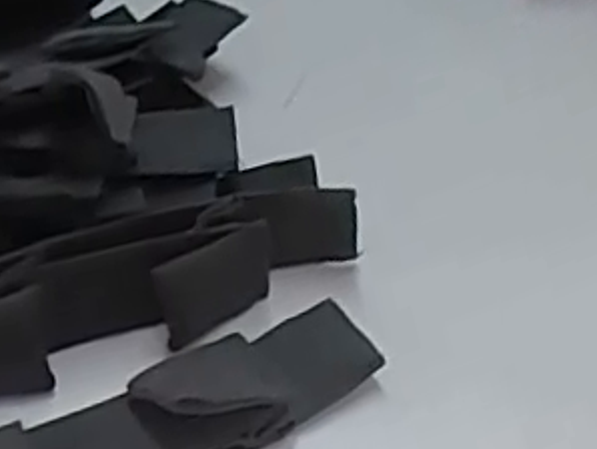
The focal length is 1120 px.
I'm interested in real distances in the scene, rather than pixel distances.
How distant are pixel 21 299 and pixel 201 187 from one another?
101mm

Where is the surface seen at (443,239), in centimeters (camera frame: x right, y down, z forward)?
(6.8, 0.7, 52.5)

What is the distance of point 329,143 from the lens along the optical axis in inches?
21.98

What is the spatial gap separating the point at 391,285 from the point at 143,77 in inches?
6.04

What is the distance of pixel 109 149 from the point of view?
490 millimetres

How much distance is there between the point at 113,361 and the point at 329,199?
0.383 feet

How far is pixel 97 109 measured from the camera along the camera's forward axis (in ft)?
1.554

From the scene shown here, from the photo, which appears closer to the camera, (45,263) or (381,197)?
(45,263)

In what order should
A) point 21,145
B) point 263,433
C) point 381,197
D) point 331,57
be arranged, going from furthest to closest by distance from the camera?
point 331,57 > point 381,197 > point 21,145 > point 263,433

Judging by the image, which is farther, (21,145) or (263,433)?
(21,145)

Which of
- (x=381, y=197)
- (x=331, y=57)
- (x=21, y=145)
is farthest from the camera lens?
(x=331, y=57)

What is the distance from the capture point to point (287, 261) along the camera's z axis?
1.642ft

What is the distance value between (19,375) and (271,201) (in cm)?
12.6

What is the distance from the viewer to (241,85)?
607mm

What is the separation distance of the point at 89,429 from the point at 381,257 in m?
0.158

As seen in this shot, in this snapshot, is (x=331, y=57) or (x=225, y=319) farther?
(x=331, y=57)

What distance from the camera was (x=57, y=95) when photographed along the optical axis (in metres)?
0.484

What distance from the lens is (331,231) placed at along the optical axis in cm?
49.5

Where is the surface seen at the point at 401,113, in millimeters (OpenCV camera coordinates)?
(52, -56, 569)

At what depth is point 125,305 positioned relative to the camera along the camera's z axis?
1.529 ft

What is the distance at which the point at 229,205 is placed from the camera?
46.4 cm

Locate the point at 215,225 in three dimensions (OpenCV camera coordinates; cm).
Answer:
(-3.4, 0.0, 46.0)

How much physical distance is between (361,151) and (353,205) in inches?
2.74
